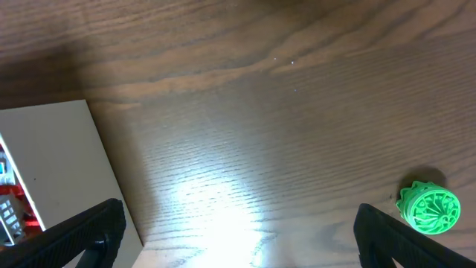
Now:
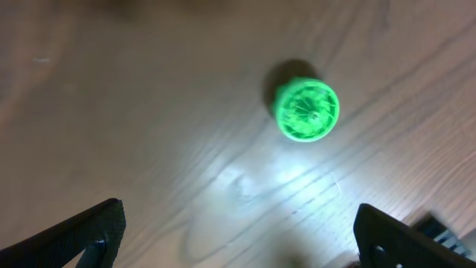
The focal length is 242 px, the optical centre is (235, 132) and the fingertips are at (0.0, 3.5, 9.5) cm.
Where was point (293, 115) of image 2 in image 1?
[423, 213]
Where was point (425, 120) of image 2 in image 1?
out of view
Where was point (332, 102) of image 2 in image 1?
[453, 214]
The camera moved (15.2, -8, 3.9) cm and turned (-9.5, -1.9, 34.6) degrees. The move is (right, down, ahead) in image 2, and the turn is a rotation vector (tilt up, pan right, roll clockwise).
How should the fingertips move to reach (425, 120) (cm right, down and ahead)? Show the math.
Match in image 1: out of view, so can't triangulate
Depth ~ 22.8 cm
Right of the camera ~ 18.1 cm
Down from the camera ~ -1.2 cm
Offset = (right, down, depth) - fingertips = (18.1, -1.2, 22.8) - (0.0, 3.5, 9.5) = (18.1, -4.7, 13.3) cm
Between the fingers? no
